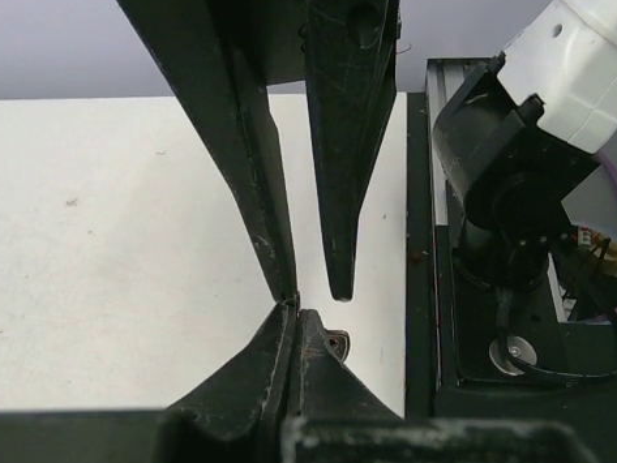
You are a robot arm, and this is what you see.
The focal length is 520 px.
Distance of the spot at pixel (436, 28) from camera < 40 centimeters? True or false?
false
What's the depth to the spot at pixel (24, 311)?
around 40.9 centimeters
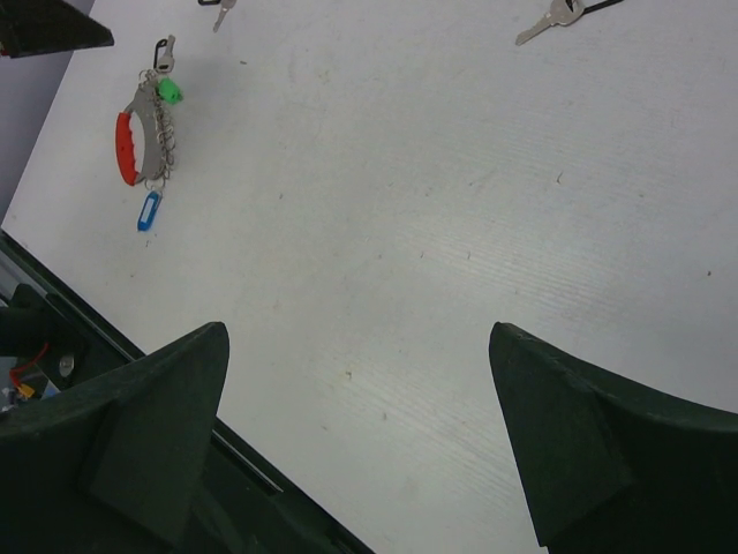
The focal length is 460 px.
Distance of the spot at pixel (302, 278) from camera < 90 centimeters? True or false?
true
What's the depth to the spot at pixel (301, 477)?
around 38.4 centimeters
